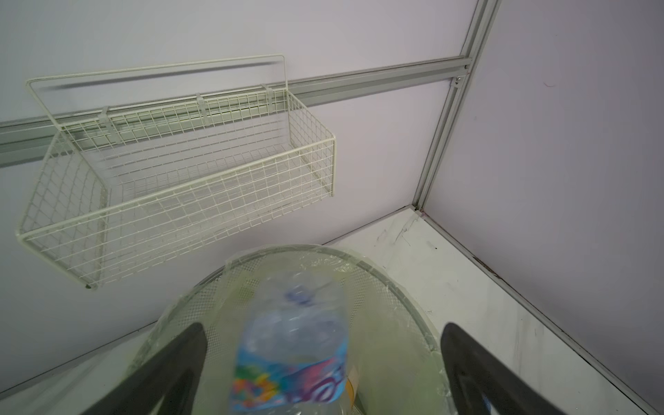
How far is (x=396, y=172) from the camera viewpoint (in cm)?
65.4

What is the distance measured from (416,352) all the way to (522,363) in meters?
0.405

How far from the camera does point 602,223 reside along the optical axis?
0.425 meters

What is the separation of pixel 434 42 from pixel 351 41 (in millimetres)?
206

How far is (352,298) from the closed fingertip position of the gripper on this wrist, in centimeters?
19.0

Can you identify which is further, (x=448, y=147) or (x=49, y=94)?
(x=448, y=147)

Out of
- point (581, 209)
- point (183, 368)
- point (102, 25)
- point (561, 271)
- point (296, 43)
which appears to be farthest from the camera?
point (561, 271)

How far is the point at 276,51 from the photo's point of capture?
334 millimetres

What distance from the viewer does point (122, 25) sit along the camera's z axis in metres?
0.248

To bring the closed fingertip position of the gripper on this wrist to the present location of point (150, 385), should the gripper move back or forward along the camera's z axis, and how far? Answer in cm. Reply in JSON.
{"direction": "back", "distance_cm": 2.9}

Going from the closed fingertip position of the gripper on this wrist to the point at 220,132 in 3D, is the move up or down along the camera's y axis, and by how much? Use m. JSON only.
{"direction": "up", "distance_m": 0.153}

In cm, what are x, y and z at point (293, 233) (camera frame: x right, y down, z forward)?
(-8.1, 6.8, 57.7)

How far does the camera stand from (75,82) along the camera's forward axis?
0.253 metres

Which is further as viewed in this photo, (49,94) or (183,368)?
(49,94)

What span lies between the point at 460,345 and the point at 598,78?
21.59 inches

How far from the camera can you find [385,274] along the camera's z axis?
0.253m

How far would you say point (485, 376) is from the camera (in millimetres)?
71

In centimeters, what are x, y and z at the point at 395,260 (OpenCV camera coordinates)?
(18.2, 13.7, 60.6)

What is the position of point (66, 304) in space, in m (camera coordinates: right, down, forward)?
(-0.438, 0.159, 0.392)

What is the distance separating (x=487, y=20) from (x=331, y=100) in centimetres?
36.7

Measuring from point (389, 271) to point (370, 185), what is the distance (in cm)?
21.2

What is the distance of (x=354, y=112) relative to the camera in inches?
18.41

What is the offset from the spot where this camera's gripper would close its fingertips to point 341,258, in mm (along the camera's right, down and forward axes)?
(18, 7, 172)

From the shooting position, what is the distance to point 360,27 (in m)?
0.376

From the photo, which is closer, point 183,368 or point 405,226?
point 183,368

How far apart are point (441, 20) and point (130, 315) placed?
0.820 meters

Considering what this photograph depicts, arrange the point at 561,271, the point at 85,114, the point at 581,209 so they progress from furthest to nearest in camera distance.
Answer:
the point at 561,271
the point at 581,209
the point at 85,114
